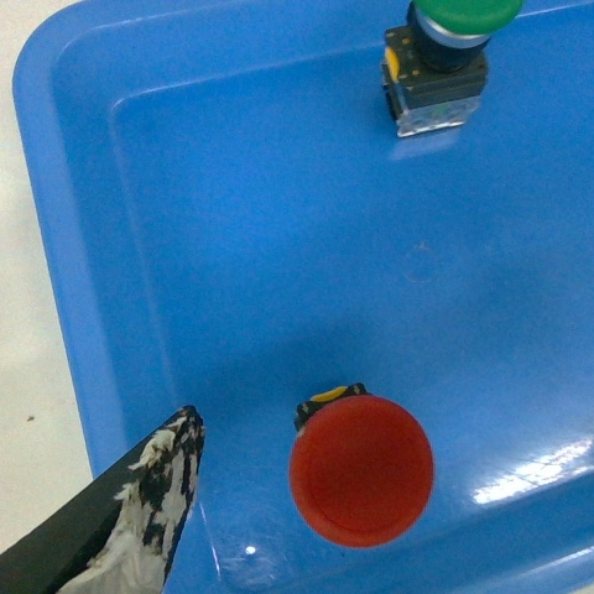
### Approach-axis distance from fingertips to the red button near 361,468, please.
approximately 1.5 centimeters

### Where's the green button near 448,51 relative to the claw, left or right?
right

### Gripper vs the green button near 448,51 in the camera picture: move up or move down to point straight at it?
up

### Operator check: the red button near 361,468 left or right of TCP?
left

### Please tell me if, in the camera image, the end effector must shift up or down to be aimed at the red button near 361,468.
down

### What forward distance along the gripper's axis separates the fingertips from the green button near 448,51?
approximately 11.9 centimeters

